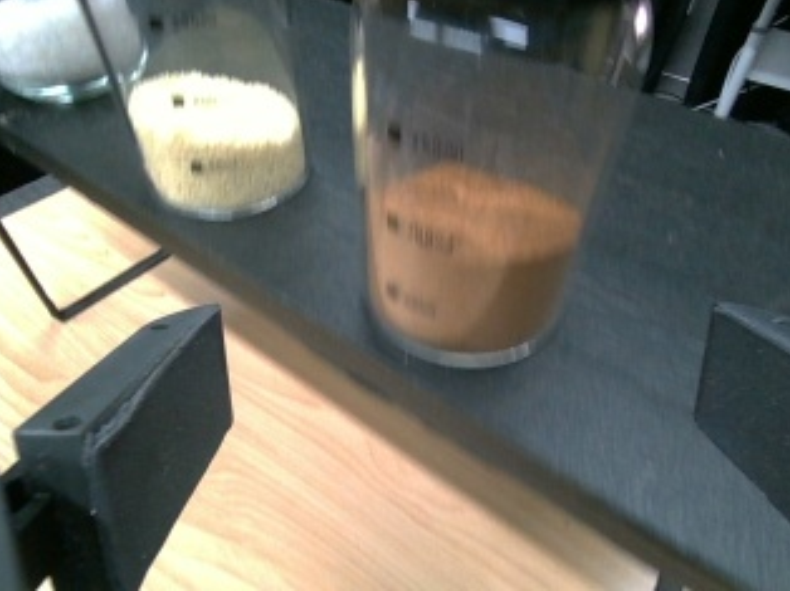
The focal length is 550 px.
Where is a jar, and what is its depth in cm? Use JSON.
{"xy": [499, 69], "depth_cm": 10.1}
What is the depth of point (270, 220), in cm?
18.9
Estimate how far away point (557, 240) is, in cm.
12.8
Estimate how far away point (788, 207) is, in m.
0.199
